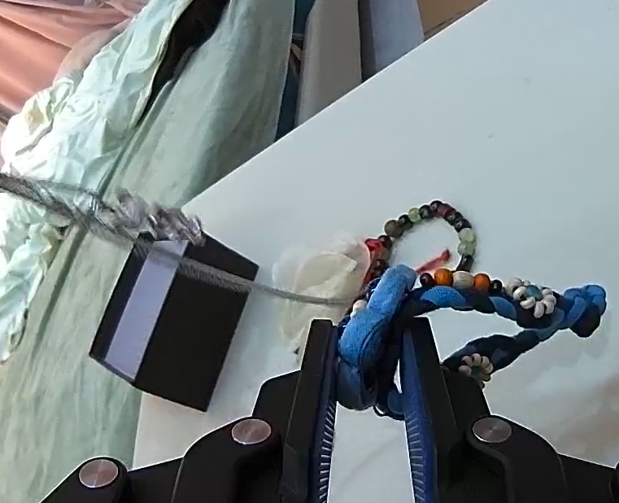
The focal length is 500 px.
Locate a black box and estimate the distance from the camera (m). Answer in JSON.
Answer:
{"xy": [174, 323], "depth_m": 0.319}

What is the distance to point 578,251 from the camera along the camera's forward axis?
0.19 meters

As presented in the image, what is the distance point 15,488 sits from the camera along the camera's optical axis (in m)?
0.59

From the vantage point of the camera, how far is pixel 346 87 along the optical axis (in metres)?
0.97

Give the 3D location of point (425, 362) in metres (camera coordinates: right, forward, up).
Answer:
(0.023, 0.100, -0.023)

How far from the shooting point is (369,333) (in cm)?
11.2

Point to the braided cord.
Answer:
(520, 307)

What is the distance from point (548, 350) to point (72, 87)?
1.59 metres

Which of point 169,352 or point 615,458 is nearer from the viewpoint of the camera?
point 615,458

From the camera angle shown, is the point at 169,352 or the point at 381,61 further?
the point at 381,61

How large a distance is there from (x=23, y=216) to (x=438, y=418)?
1099 mm

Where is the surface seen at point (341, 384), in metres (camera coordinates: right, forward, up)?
(0.007, 0.111, -0.030)

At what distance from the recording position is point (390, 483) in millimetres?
207

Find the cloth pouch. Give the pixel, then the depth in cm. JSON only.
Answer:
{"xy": [320, 274], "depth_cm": 28.0}

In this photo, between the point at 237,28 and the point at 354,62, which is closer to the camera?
the point at 237,28

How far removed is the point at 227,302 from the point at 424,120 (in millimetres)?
180

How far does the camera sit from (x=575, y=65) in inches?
8.90

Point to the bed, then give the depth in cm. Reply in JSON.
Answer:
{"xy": [97, 168], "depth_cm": 85.7}

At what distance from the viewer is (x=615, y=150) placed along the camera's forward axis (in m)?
0.19

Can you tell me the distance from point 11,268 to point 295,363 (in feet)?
3.17

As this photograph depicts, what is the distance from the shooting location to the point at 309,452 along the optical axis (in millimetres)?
80

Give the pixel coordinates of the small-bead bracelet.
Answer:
(430,229)
